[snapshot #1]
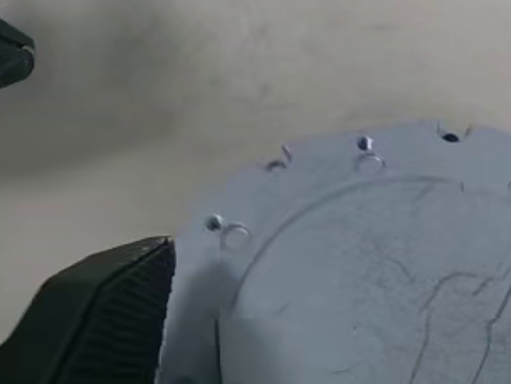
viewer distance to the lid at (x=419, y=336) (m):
0.090
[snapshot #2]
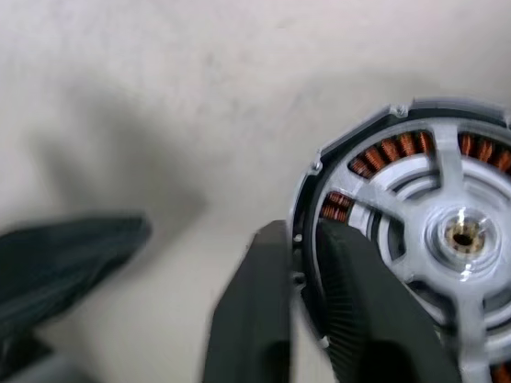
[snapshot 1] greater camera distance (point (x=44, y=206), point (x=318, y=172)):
point (x=44, y=206)
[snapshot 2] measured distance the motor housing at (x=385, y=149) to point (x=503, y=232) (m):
0.035
